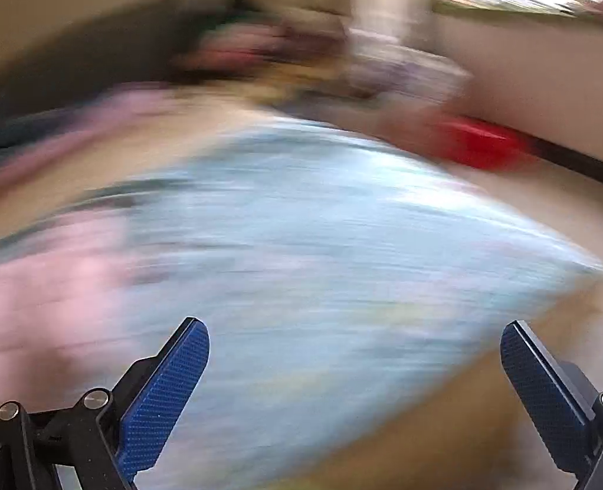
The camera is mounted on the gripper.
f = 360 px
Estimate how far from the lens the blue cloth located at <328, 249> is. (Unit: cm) Maybe 36.0 centimeters.
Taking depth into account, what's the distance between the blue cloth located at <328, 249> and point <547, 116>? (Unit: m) Around 1.388 meters, point to point.
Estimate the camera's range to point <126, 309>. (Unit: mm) 340 millimeters or so.
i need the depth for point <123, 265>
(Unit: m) About 0.412 meters from the camera.
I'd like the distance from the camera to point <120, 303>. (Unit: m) Somewhere near 0.348 meters.
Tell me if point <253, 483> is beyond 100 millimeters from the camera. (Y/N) Y.
